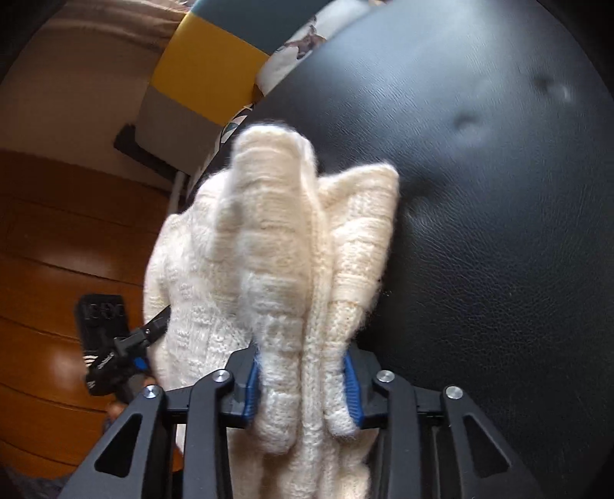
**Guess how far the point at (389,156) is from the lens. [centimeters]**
13.6 centimeters

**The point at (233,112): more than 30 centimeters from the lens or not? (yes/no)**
Yes

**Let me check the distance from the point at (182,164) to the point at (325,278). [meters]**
1.213 meters

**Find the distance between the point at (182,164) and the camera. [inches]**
39.7 inches

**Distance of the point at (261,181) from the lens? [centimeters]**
9.4 centimeters

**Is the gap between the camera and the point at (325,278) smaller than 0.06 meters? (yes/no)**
No

